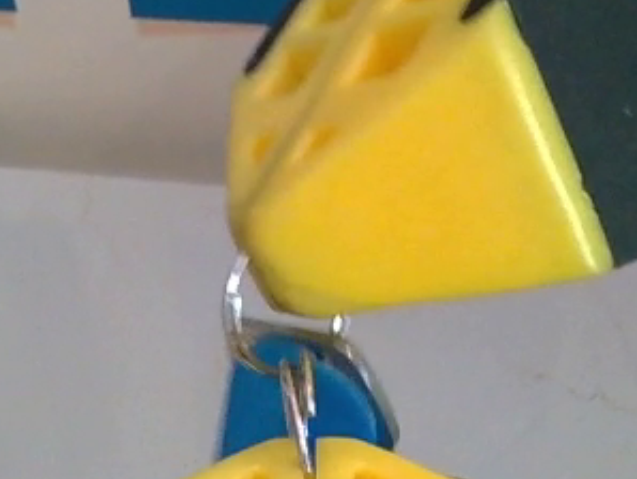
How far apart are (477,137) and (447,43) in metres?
0.01

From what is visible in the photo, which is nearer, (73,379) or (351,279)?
(351,279)

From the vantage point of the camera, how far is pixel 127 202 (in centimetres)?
73.2

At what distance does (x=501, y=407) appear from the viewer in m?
0.55

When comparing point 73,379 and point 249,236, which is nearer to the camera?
point 249,236

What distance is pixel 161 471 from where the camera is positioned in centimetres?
52.2

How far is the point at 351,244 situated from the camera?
3.76 inches

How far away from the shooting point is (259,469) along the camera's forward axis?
0.279ft

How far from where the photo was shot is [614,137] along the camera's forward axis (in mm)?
99

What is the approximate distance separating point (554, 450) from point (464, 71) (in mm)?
477

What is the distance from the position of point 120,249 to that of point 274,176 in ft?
1.99

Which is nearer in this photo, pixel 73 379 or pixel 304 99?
pixel 304 99

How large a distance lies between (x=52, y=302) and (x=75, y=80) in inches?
9.71

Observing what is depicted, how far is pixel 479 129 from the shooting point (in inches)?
3.55

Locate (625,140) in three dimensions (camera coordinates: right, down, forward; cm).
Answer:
(3.7, -1.2, 10.1)

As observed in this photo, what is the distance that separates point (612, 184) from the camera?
99 millimetres

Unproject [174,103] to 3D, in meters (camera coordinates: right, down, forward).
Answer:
(-0.136, -0.128, 0.781)
